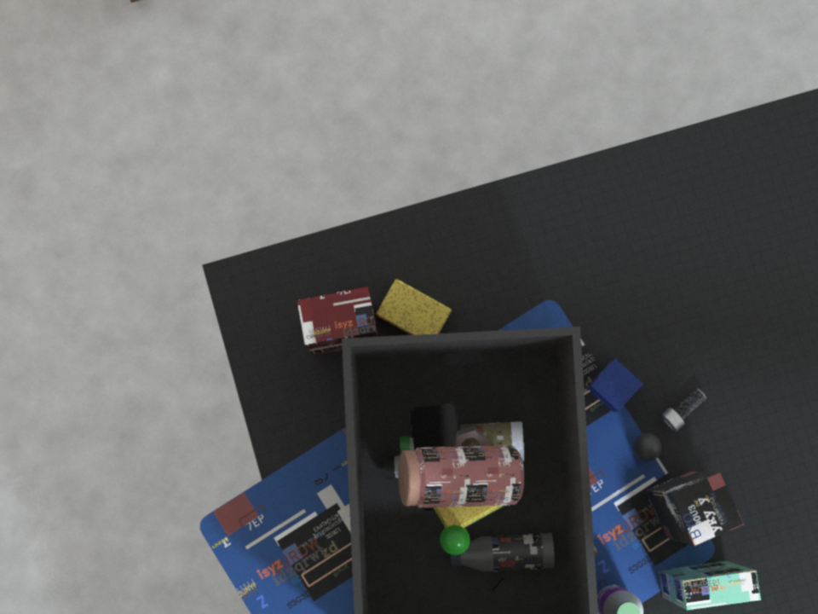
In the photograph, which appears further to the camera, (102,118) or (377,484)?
(102,118)

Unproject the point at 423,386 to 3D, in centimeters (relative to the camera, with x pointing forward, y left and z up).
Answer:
(202.8, -2.0, -11.2)

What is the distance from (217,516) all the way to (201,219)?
1.029 metres

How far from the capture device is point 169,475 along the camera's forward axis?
2.861 m

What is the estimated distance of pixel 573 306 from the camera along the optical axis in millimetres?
2044

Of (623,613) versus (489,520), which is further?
(489,520)

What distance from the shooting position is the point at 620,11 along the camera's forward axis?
296.2cm

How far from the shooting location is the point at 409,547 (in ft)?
6.574

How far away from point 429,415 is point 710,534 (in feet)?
1.297

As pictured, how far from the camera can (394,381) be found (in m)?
2.028

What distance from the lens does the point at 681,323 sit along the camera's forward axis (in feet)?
6.697

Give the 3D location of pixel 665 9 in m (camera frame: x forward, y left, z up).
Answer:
(2.962, -0.527, 0.609)

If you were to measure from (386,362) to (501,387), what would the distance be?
0.165 metres

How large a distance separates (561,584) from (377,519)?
0.881 feet

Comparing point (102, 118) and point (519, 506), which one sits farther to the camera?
point (102, 118)

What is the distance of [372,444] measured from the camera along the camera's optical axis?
79.48 inches

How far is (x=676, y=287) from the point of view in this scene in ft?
6.715
